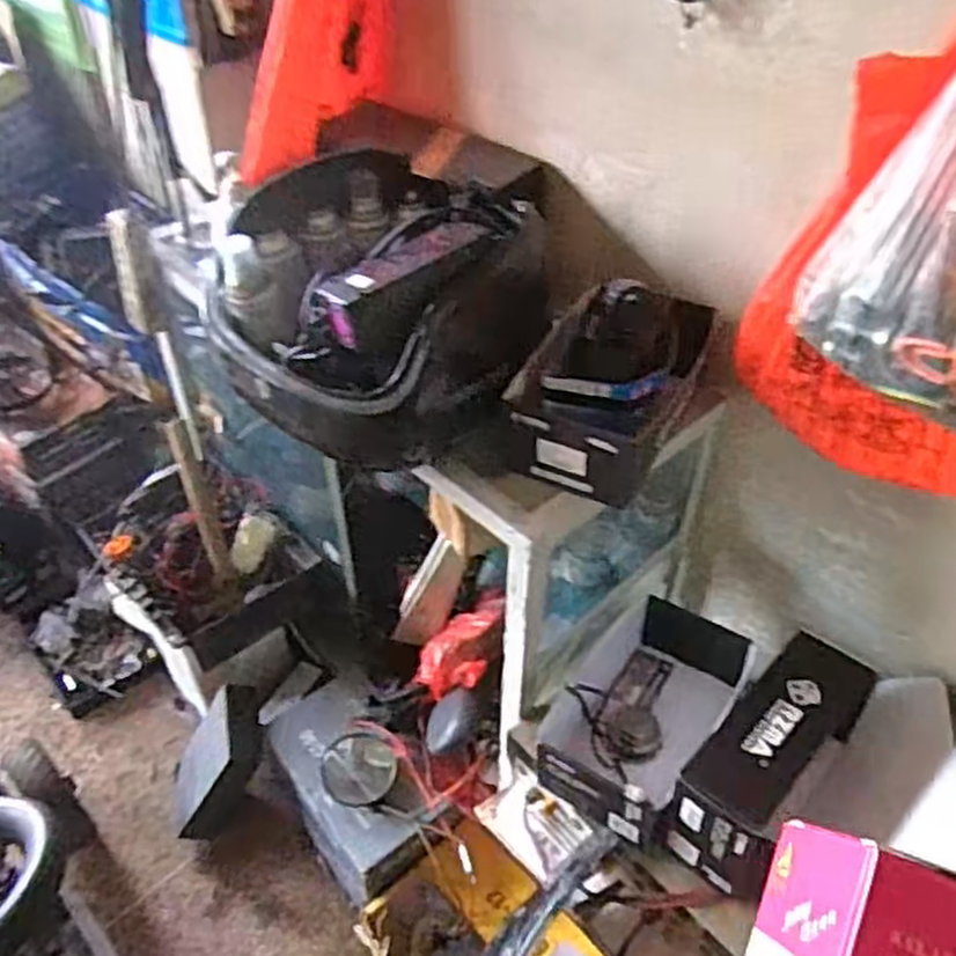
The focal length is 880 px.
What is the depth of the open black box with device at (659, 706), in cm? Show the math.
Edge pixels: (698, 615), (579, 813)
Actual size ≈ 27.6 cm
Size in the image = √((698 − 579)² + (813 − 615)²) = 231 px
Depth = focal length × actual size ÷ size in the image = 880 × 27.6 ÷ 231 = 105.1 cm
